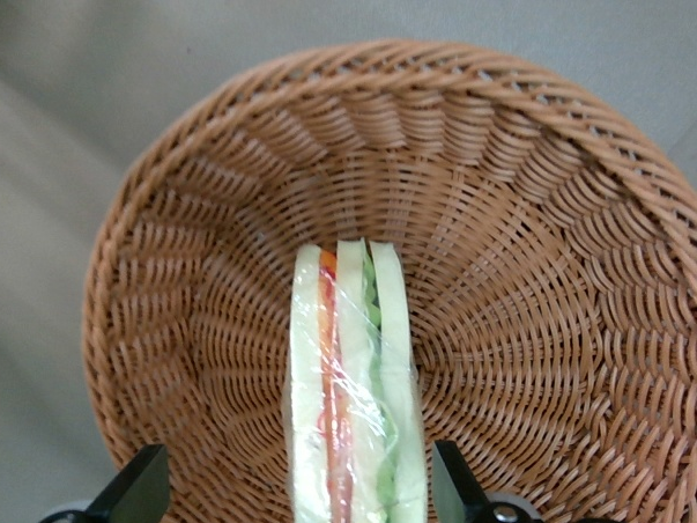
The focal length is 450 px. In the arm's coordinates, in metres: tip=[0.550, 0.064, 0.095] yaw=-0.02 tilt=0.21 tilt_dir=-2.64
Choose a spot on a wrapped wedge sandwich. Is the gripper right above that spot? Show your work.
Wrapped wedge sandwich: at (356, 405)
Spot straight below the gripper: (304, 410)
Gap right in the image: about 0.020 m
Gap up in the image: about 0.002 m
Image right, in the arm's axes = (cos(yaw), sin(yaw)) = (cos(-0.02), sin(-0.02)) = (1.000, -0.020)
Image up, in the arm's axes = (-sin(yaw), cos(yaw)) = (0.020, 1.000)
Move = gap right * image right + gap up * image up = 0.020 * (1.000, -0.020) + 0.002 * (0.020, 1.000) = (0.020, 0.002) m
New position = tip + move = (0.550, 0.064) + (0.020, 0.002) = (0.570, 0.066) m
Distance to move = sqrt(0.020^2 + 0.002^2) = 0.02010 m
Lined up (within 0.02 m)? 0.02010 >= 0.02, so no
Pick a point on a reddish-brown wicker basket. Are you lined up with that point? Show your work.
Reddish-brown wicker basket: at (534, 266)
Spot straight below the gripper: (304, 410)
Gap right in the image: about 0.099 m
Gap up in the image: about 0.043 m
Image right, in the arm's axes = (cos(yaw), sin(yaw)) = (cos(-0.02), sin(-0.02)) = (1.000, -0.020)
Image up, in the arm's axes = (-sin(yaw), cos(yaw)) = (0.020, 1.000)
Move = gap right * image right + gap up * image up = 0.099 * (1.000, -0.020) + 0.043 * (0.020, 1.000) = (0.100, 0.041) m
New position = tip + move = (0.550, 0.064) + (0.100, 0.041) = (0.650, 0.105) m
Distance to move = sqrt(0.100^2 + 0.041^2) = 0.108 m
Lined up (within 0.02 m)? 0.108 >= 0.02, so no
